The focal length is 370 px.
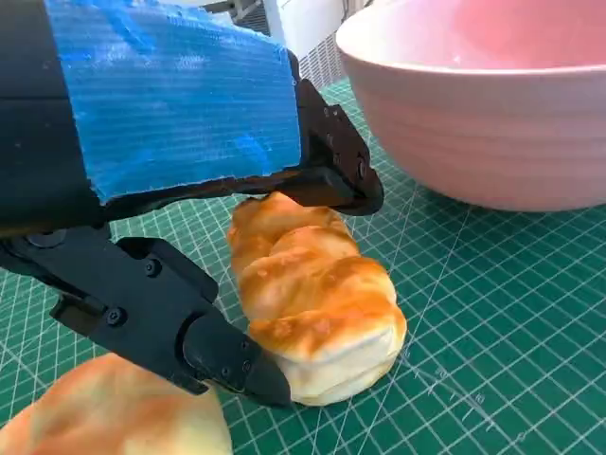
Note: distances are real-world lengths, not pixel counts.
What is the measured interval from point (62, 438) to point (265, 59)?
117 millimetres

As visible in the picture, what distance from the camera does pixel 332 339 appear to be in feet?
0.397

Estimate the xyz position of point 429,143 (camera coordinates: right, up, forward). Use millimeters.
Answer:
(55, 37, 160)

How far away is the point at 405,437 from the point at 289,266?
7.4cm

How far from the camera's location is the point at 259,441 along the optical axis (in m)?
0.141

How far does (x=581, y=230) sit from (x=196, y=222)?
22.9 cm

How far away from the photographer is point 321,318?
12.6 cm

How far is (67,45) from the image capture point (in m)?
0.050

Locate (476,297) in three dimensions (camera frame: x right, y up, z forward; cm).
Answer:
(8.1, -3.1, 17.0)

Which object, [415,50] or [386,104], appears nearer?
[386,104]

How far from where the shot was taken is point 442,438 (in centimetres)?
12.9

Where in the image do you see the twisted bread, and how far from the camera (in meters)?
[312,299], 0.134 meters

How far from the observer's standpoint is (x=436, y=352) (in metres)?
0.154

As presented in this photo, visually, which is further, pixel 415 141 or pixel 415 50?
pixel 415 50

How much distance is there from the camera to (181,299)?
3.38 inches

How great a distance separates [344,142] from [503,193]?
0.087m

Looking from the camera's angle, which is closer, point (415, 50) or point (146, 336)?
point (146, 336)

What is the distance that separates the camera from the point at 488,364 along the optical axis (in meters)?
0.146
